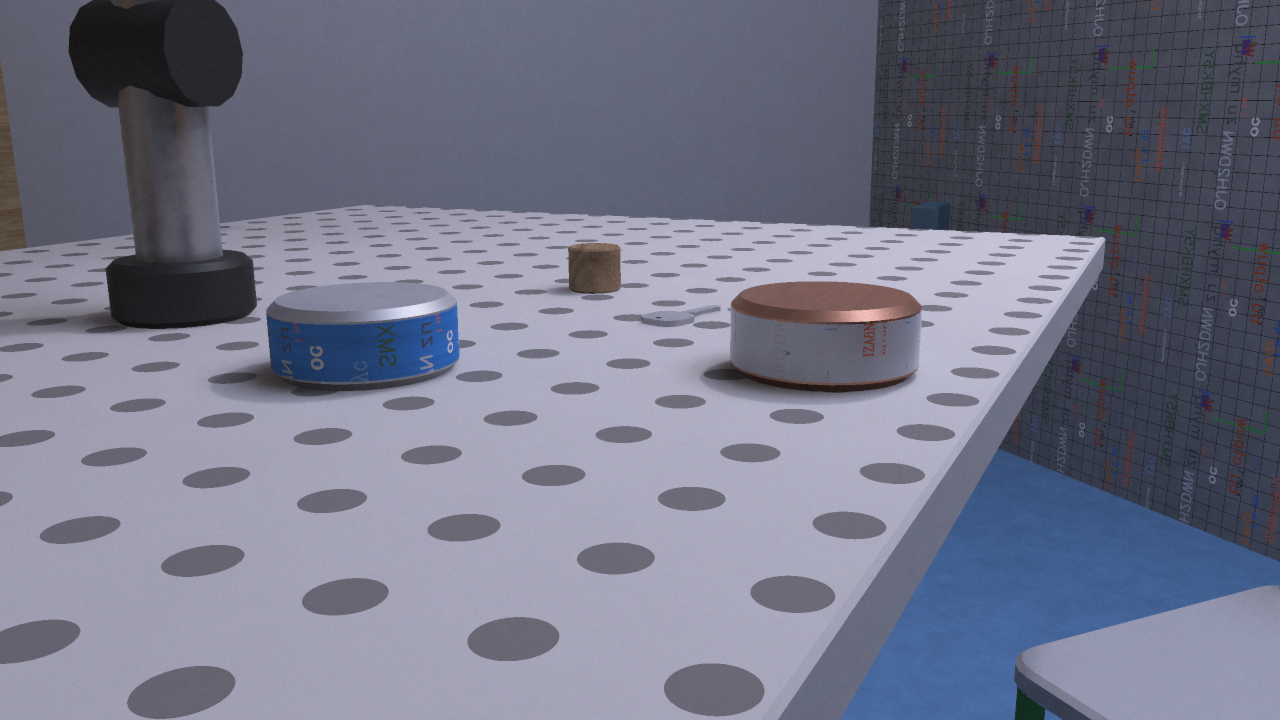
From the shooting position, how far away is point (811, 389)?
459mm

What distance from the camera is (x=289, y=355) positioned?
46.7 centimetres

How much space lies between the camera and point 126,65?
1.886 ft

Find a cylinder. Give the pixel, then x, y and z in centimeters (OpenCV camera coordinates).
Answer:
(594, 268), at (-2.9, -5.9, 69.4)

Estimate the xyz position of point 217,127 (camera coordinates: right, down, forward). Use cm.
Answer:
(-109.1, -60.0, 278.7)

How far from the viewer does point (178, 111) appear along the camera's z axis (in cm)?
59.1

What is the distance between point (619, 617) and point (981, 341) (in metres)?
0.35

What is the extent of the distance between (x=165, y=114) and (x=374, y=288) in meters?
0.18

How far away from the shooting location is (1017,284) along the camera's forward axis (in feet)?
2.37

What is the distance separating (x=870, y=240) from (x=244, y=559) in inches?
29.48

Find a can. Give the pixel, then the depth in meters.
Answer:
[363,335], 0.458 meters

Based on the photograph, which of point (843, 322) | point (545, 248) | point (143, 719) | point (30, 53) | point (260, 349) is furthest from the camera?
point (30, 53)

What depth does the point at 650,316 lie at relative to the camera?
60.6 cm

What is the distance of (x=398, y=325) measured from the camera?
18.23 inches

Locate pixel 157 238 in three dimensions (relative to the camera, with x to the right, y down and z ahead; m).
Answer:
(-0.269, -0.068, 0.602)

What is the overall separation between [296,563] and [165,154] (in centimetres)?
38.3

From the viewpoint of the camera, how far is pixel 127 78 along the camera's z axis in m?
0.58

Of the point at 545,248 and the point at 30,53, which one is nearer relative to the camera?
the point at 545,248

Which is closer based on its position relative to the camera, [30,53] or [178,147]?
[178,147]
